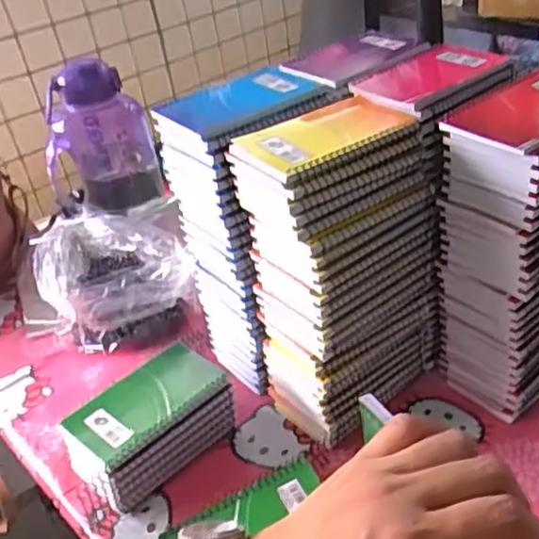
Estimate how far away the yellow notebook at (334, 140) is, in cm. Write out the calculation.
Edges: (228, 151), (417, 122)
Real span ≈ 15.3 cm
Span in the image = √((417 − 228)² + (151 − 122)²) = 191 px
Focal length ≈ 680 px
Distance from the camera = focal length × real span ÷ span in the image = 680 × 15.3 ÷ 191 = 54.5 cm
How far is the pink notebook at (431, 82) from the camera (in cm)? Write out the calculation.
Edges: (349, 89), (512, 63)
Real span ≈ 14.9 cm
Span in the image = √((512 − 349)² + (89 − 63)²) = 165 px
Distance from the camera = focal length × real span ÷ span in the image = 680 × 14.9 ÷ 165 = 61.4 cm
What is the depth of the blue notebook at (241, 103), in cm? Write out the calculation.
Edges: (152, 114), (330, 89)
Real span ≈ 16.0 cm
Span in the image = √((330 − 152)² + (114 − 89)²) = 180 px
Distance from the camera = focal length × real span ÷ span in the image = 680 × 16.0 ÷ 180 = 60.4 cm
